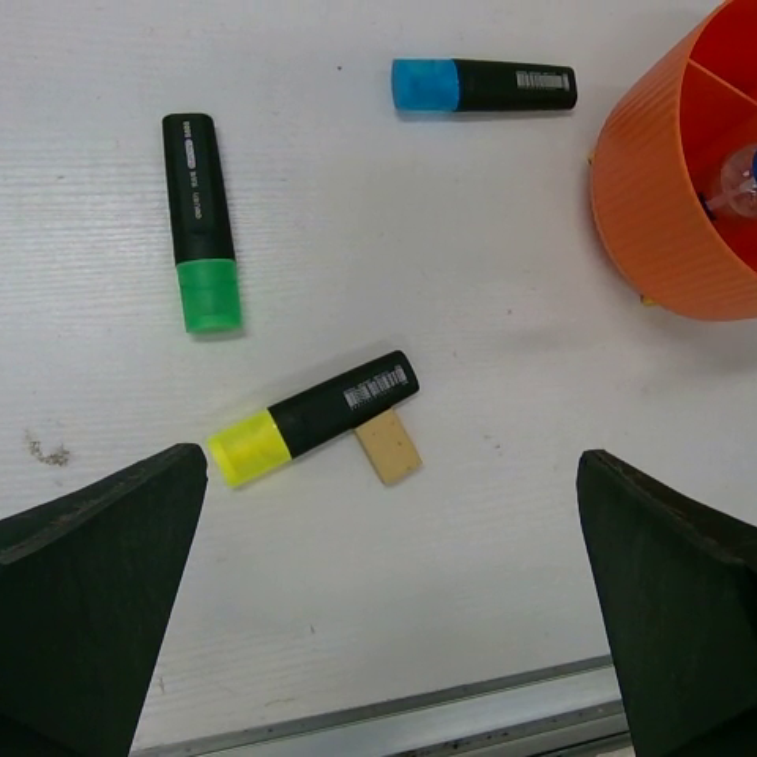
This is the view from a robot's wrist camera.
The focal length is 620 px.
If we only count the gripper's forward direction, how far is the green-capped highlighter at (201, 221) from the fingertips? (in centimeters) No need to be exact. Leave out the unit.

16

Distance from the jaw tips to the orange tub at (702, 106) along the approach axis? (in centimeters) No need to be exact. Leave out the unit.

19

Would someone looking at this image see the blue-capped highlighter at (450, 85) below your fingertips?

no

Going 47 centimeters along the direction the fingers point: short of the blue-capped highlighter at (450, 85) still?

no

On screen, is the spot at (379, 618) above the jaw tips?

no

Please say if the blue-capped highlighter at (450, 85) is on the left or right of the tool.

right

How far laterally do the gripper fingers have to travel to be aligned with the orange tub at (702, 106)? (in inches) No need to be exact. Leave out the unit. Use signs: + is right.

5

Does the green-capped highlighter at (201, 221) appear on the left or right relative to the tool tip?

left

